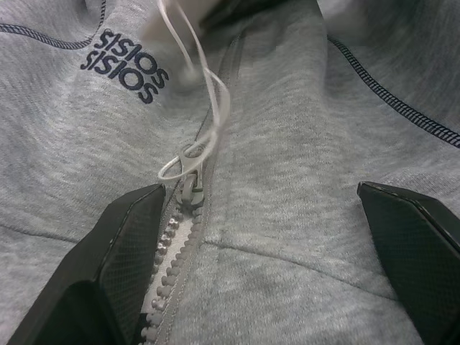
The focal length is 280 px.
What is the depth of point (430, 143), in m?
0.108
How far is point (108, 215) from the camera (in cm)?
7.2
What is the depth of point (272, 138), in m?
0.111
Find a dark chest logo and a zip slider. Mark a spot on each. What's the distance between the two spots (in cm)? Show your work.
Dark chest logo: pixel (112, 54), depth ≈ 12.1 cm
Zip slider: pixel (190, 197), depth ≈ 10.2 cm
Offset across the image ≈ 7.0 cm
Depth offset = 12.1 − 10.2 = 1.9 cm
Total distance = √(offset across the image² + depth offset²) = √(7.0² + 1.9²) = 7.3 cm
